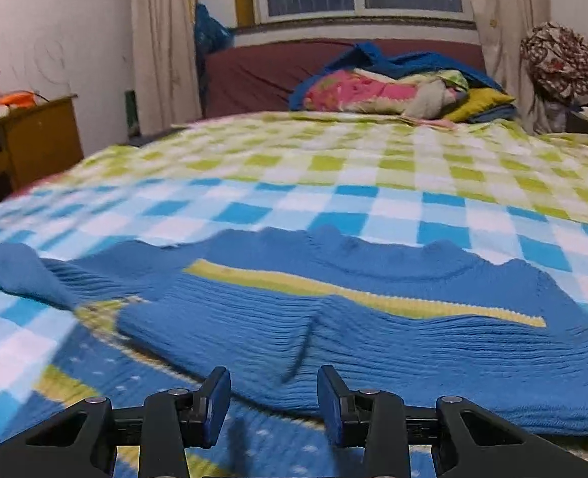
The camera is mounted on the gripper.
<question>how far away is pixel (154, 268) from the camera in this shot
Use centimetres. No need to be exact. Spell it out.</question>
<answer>Thirty centimetres</answer>
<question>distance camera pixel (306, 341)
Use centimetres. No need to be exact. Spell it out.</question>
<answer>Twenty centimetres</answer>
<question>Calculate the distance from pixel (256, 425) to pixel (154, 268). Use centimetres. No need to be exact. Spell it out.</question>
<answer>Nineteen centimetres</answer>
